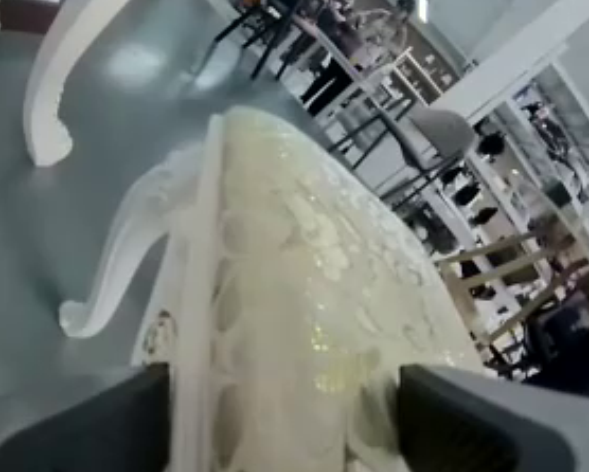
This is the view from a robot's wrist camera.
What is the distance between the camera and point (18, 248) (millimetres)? Close to 364 millimetres.
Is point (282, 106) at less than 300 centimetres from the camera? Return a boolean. True
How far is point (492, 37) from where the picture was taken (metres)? That's 3.303 metres.
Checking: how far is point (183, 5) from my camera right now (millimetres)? Close to 1625 millimetres.
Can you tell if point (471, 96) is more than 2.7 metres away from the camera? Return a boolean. False
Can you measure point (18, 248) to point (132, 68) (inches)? About 28.3 inches apart.
